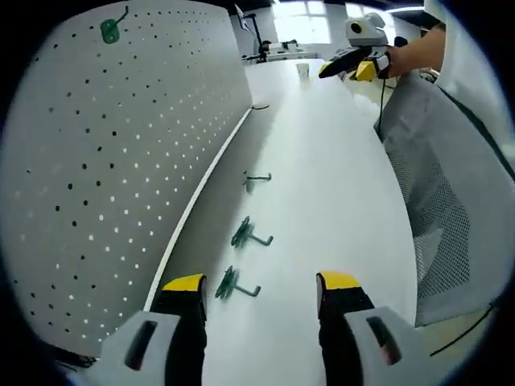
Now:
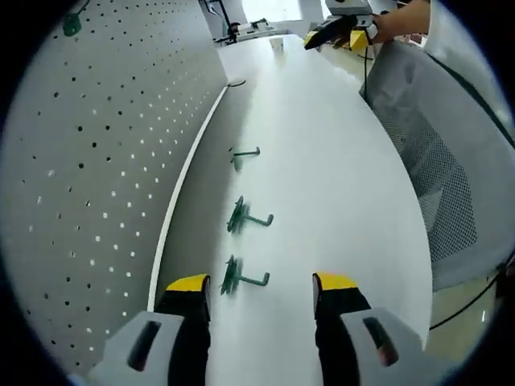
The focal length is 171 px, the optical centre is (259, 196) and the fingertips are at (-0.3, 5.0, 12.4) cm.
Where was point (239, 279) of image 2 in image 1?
[234, 288]
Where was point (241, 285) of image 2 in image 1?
[235, 293]
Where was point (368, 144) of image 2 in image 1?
[373, 177]
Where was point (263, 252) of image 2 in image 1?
[260, 268]
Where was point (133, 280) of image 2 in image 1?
[133, 287]
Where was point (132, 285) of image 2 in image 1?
[131, 292]
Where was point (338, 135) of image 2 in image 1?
[346, 167]
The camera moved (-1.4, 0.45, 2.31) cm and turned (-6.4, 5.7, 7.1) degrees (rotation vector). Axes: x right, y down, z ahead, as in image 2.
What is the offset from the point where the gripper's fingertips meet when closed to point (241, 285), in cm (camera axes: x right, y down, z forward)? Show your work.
Same point in image 1: (235, 293)
Lens distortion: noticeable, but triangulation still works here
With the camera's turn undone = (235, 293) rotated by (6.4, -5.7, -7.1) degrees = (230, 274)
Parallax in x = 230 - 241 = -11 px
Pixels from centre = 230 - 259 = -29 px
Depth = (focal length × move right - pixels from centre × move ahead) / parallax = (171 × (-1.4) - (-29) × 2.31) / (-11) = (-239.4 - (-66.99)) / (-11) = -172.41 / (-11) = 15.7 cm
Right of the camera ≈ -1.8 cm
Down from the camera ≈ 9.2 cm
From the fingertips = (right, down, depth) - fingertips = (-1.8, 9.2, 15.7) - (-0.3, 5.0, 12.4) = (-1.5, 4.2, 3.3) cm
Between the fingers? no
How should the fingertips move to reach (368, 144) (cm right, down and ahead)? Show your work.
Same point in image 1: (373, 177)
Lens distortion: noticeable, but triangulation still works here
With the camera's turn undone = (373, 177) rotated by (6.4, -5.7, -7.1) degrees = (348, 147)
Parallax in x = 348 - 368 = -20 px
Pixels from centre = 348 - 259 = 89 px
Depth = (focal length × move right - pixels from centre × move ahead) / parallax = (171 × (-1.4) - 89 × 2.31) / (-20) = (-239.4 - 205.59) / (-20) = -444.99 / (-20) = 22.2 cm
Right of the camera ≈ 17.4 cm
Down from the camera ≈ -8.3 cm
From the fingertips = (right, down, depth) - fingertips = (17.4, -8.3, 22.2) - (-0.3, 5.0, 12.4) = (17.7, -13.3, 9.8) cm
Between the fingers? no
